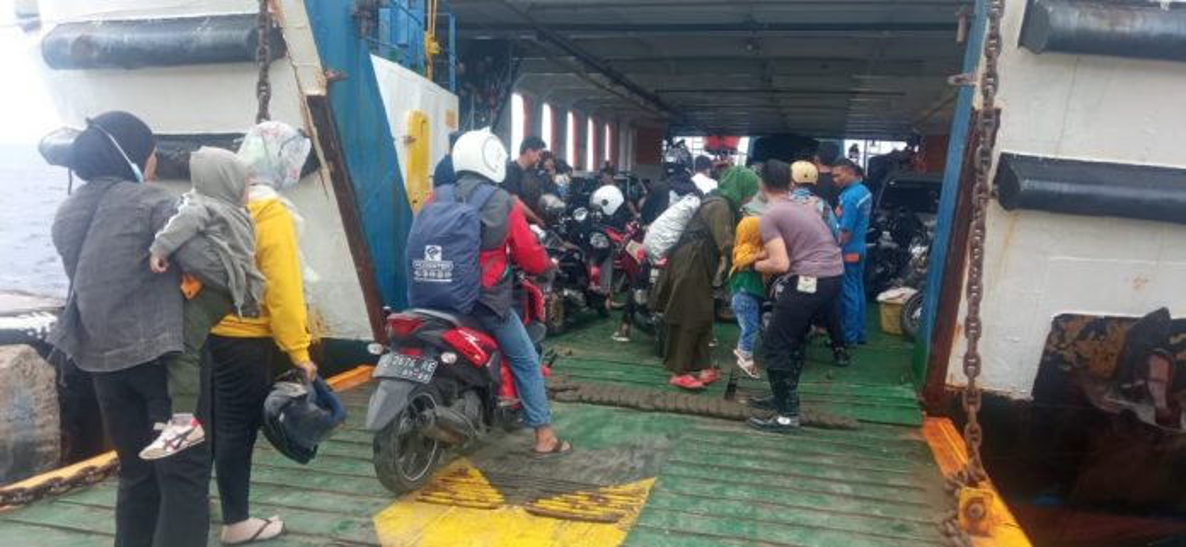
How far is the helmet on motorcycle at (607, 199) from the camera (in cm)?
742.6
